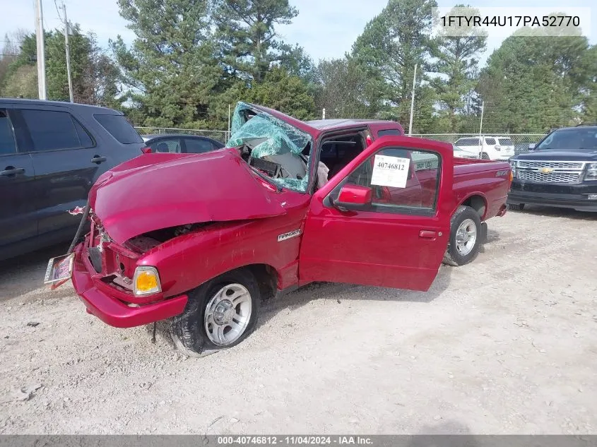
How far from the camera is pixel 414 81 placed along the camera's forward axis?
3781 centimetres

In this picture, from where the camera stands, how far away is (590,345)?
12.7 ft

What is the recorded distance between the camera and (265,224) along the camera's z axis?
11.5 feet

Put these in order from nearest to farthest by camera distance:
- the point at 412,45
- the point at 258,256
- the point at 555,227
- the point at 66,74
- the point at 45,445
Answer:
1. the point at 45,445
2. the point at 258,256
3. the point at 555,227
4. the point at 66,74
5. the point at 412,45

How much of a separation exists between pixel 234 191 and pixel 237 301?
36.1 inches

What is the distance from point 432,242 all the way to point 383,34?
4670 centimetres

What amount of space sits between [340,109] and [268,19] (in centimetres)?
989

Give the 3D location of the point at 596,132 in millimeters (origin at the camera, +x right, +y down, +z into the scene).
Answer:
(6290, -1923, 9633)

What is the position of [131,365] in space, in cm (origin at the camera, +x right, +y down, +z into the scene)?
(-126, 107, 343)

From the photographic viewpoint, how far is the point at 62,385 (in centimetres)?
317

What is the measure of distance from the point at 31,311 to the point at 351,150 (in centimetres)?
356

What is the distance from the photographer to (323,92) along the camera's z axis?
42.2 m

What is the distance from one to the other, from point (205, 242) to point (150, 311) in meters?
0.58

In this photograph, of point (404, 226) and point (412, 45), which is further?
point (412, 45)

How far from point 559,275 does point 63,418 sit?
5.48 m

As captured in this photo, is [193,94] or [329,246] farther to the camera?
[193,94]

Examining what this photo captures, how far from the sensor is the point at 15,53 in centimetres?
6312

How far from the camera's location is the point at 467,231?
6.02 metres

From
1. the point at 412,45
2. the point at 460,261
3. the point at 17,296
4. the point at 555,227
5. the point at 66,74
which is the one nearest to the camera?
the point at 17,296

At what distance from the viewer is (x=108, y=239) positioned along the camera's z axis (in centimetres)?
354

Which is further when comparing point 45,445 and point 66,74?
point 66,74

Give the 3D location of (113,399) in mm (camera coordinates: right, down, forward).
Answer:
(-1227, 1166, 3025)

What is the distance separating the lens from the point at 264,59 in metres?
39.0
